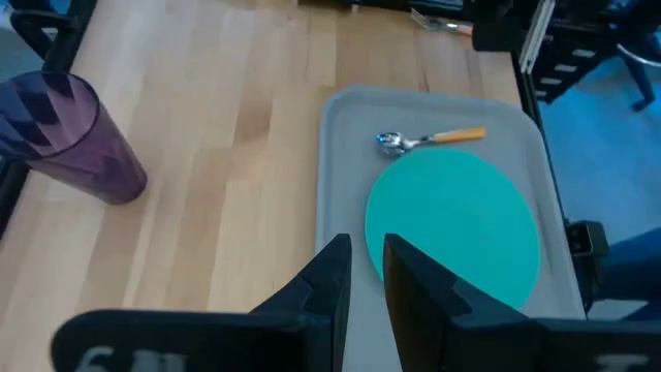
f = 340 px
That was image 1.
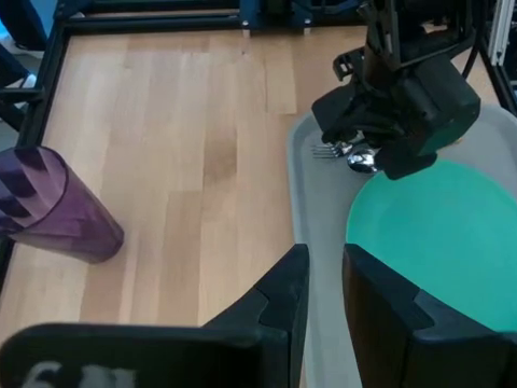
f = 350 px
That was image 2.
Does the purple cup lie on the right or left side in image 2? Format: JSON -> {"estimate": "left"}
